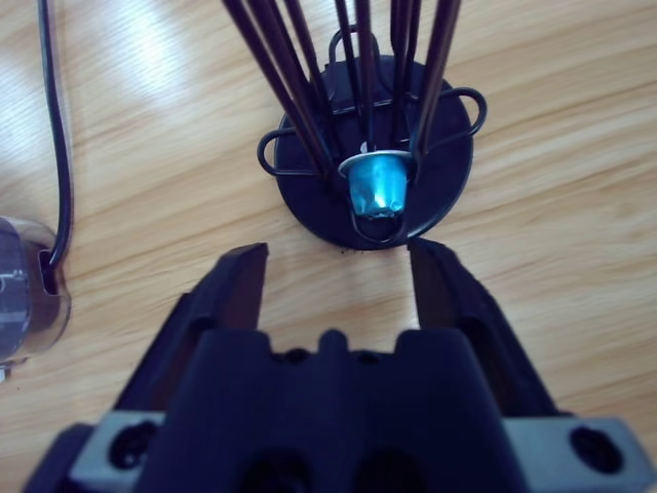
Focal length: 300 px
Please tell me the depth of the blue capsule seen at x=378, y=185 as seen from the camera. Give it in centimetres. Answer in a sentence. The camera is 13.7 cm from the blue capsule seen at x=378, y=185.
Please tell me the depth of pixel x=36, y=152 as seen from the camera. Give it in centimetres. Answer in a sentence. The camera is 21.7 cm from pixel x=36, y=152.
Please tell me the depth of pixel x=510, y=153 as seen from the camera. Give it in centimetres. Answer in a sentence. The camera is 16.7 cm from pixel x=510, y=153.
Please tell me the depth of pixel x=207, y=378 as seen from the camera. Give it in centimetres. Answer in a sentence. The camera is 5.2 cm from pixel x=207, y=378.
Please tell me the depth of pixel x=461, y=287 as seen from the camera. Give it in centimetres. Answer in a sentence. The camera is 8.2 cm from pixel x=461, y=287.
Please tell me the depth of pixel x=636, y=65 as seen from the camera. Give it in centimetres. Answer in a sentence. The camera is 15.9 cm from pixel x=636, y=65.
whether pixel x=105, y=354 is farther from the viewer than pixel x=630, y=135 yes
